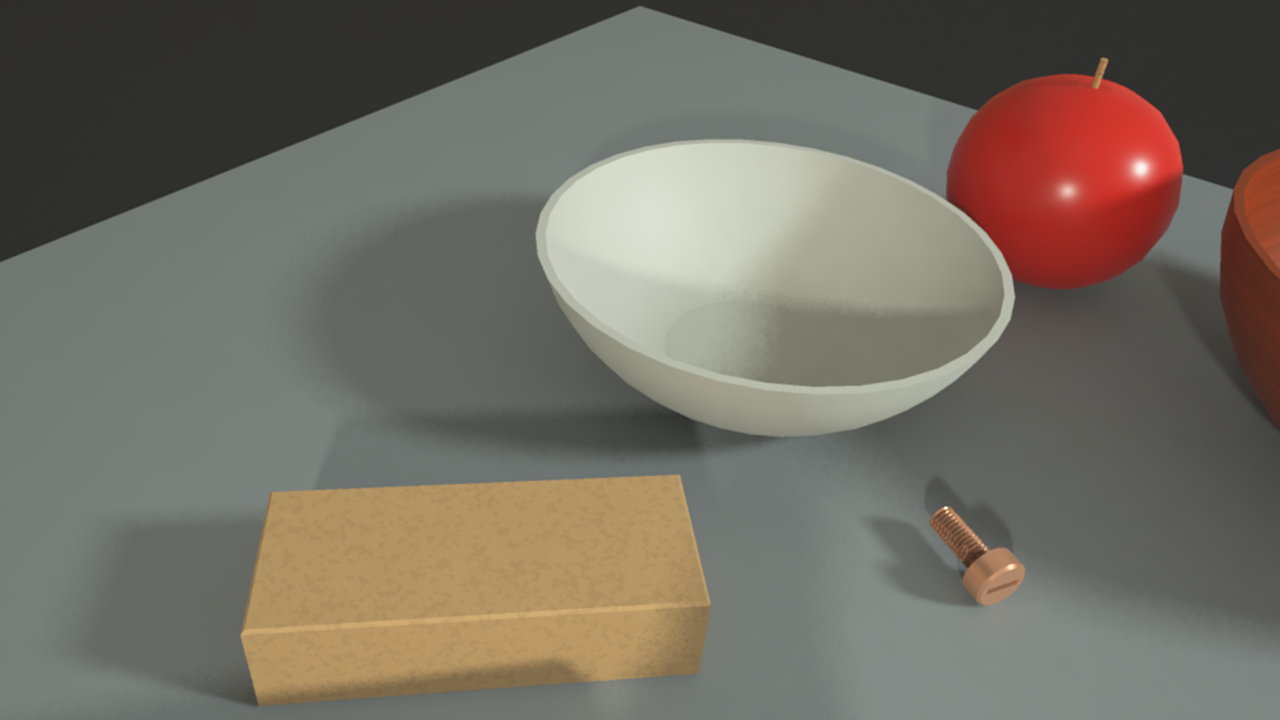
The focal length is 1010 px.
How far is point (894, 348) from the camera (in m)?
0.341
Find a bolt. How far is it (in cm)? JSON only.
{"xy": [983, 564], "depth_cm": 26.2}
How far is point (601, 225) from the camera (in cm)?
35.2
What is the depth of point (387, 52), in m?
2.614
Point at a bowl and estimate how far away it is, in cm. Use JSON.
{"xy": [771, 283], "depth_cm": 37.5}
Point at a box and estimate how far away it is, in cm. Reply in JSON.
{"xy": [473, 588], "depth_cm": 22.6}
